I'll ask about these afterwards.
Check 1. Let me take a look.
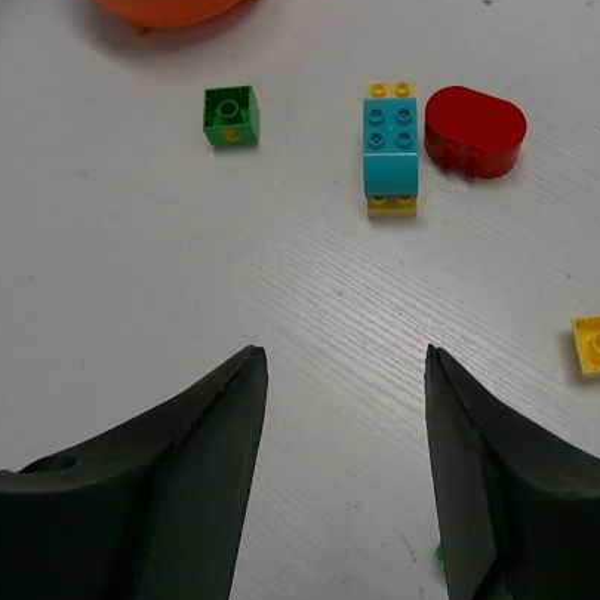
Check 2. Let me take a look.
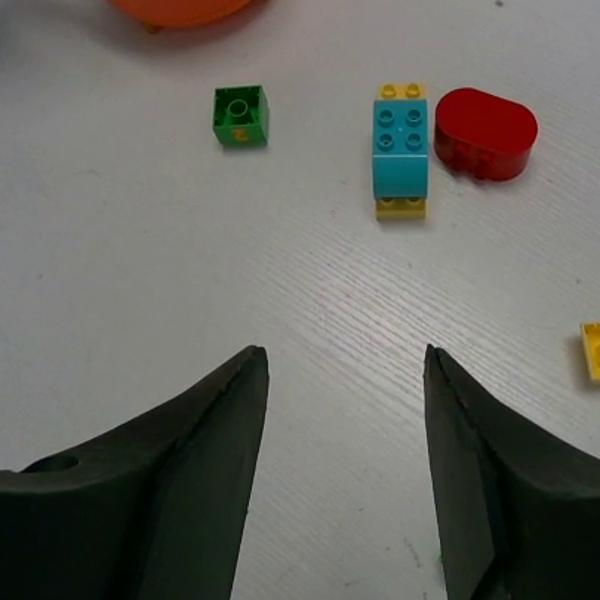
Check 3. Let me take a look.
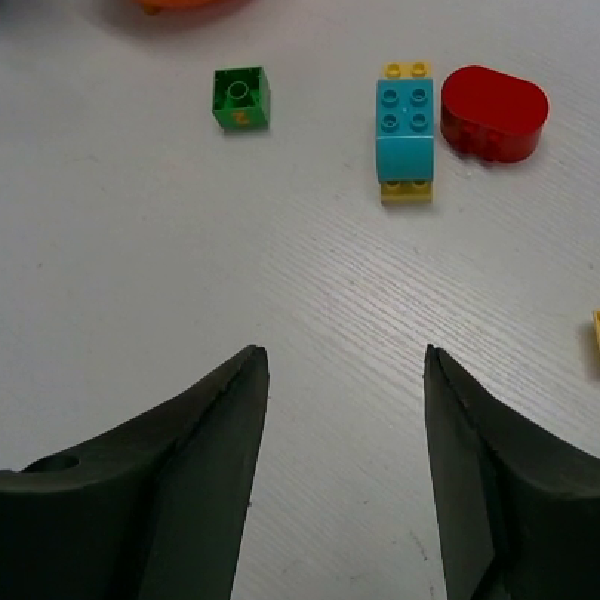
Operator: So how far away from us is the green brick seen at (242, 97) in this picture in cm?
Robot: Around 36.4 centimeters.
